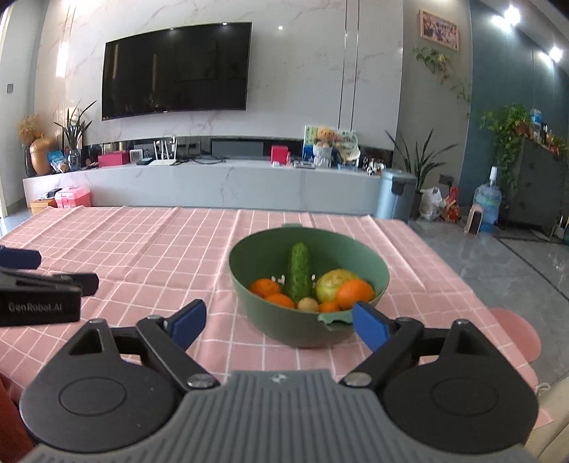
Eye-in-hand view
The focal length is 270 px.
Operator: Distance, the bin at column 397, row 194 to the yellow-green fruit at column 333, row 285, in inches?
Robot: 53.5 inches
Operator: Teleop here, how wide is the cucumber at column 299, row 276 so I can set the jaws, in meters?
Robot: 0.031 meters
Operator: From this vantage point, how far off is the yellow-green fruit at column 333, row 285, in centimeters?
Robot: 31.3 centimeters
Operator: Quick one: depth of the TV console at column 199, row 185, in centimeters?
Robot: 175.7 centimeters
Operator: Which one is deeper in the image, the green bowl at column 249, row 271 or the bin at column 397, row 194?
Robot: the bin
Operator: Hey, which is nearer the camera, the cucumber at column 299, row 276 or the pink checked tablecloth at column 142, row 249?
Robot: the cucumber
